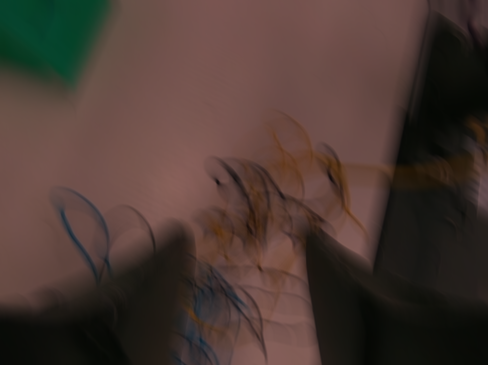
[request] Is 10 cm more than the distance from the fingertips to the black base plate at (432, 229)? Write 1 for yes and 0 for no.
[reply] 0
